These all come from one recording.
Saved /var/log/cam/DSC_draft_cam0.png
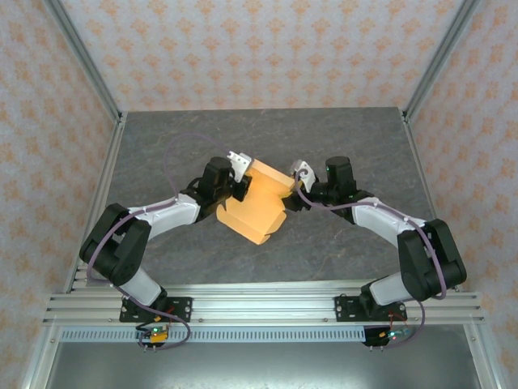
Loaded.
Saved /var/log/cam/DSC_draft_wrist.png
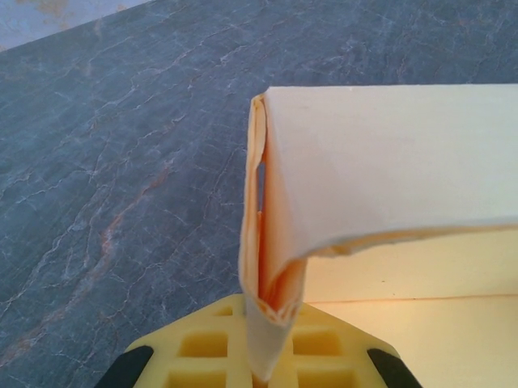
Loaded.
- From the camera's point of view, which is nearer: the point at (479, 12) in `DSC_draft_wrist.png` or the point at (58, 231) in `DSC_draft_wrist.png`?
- the point at (58, 231) in `DSC_draft_wrist.png`
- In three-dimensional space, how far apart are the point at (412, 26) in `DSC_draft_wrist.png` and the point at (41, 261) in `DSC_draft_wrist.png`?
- 437mm
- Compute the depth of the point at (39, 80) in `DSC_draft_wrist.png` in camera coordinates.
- 315mm
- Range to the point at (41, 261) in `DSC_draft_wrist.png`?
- 217mm
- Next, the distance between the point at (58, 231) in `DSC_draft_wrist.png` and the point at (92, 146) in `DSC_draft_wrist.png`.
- 80mm
